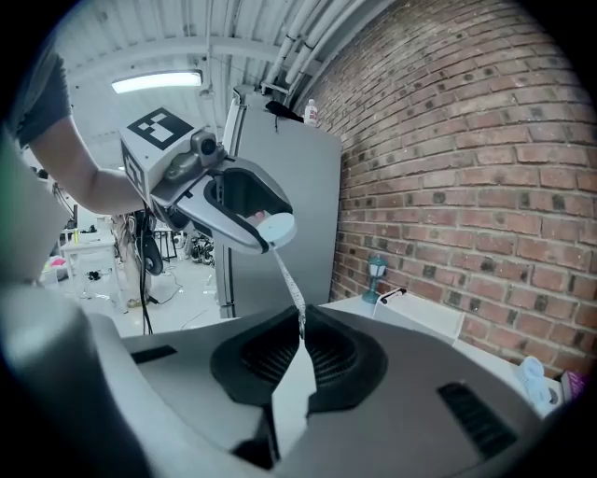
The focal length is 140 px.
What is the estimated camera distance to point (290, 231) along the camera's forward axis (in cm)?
13.5

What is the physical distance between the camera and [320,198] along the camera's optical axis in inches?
24.86

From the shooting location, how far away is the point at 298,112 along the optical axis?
1.352 m

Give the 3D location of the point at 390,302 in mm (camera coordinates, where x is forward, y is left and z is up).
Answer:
(358, -262, -195)

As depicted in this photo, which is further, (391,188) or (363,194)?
(363,194)

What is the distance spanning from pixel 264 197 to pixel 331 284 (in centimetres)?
77.9

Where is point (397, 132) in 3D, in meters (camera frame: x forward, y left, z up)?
(0.420, -0.383, 0.425)

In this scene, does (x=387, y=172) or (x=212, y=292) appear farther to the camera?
(x=212, y=292)

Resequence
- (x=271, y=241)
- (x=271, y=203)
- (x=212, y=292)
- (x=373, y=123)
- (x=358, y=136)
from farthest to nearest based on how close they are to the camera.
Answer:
(x=212, y=292) → (x=358, y=136) → (x=373, y=123) → (x=271, y=203) → (x=271, y=241)

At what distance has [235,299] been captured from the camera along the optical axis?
51.8cm

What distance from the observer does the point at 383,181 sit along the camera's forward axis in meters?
0.513

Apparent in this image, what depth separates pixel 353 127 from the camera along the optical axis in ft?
2.106

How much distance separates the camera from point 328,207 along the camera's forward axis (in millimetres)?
659

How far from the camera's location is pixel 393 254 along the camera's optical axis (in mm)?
482

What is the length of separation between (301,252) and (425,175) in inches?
22.17

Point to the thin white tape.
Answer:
(290, 280)

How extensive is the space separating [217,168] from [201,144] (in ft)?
0.108

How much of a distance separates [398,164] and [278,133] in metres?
0.500
